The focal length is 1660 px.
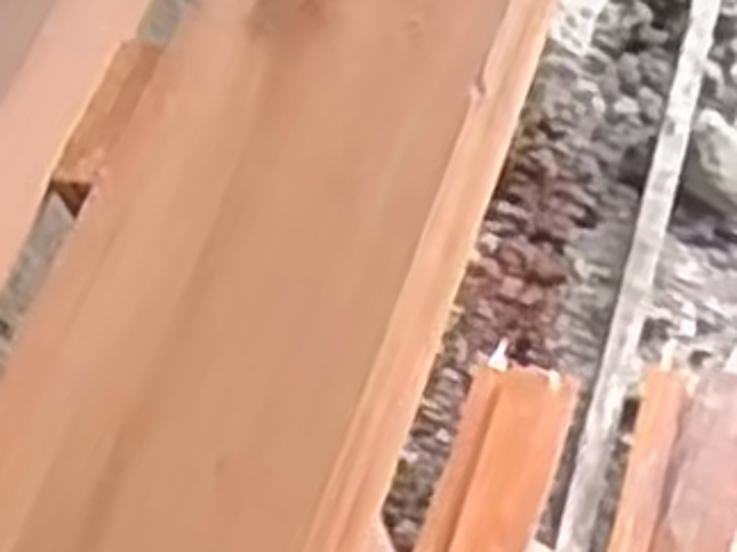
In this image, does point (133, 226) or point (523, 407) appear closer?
point (133, 226)

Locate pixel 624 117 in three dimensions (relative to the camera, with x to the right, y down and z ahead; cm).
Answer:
(24.9, -15.5, 160.4)

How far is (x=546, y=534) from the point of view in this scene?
134.1 centimetres

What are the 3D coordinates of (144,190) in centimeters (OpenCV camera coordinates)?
(-6.8, -2.6, 51.3)

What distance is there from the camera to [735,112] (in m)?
1.631

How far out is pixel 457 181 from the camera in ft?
1.625

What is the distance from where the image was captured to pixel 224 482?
0.445m

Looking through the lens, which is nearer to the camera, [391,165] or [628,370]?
[391,165]

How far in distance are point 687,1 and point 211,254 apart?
1270 mm

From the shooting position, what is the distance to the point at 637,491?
1343 mm

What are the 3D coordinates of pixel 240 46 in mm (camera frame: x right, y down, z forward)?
(-41, -74, 543)

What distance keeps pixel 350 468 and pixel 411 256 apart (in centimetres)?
6.7

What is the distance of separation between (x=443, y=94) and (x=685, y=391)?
0.910 metres

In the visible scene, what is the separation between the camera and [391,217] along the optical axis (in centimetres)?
48.8

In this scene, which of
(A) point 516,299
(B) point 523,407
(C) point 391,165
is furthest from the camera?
(A) point 516,299

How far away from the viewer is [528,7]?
53.9 centimetres

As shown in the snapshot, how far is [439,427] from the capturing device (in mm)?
1407

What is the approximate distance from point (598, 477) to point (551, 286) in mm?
202

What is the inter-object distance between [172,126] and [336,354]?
0.343ft

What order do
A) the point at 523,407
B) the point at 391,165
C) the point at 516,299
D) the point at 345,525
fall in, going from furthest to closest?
the point at 516,299
the point at 523,407
the point at 391,165
the point at 345,525

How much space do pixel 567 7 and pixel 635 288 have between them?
1.155 feet

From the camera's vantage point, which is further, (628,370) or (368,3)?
(628,370)

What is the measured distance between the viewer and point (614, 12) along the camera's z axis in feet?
5.488
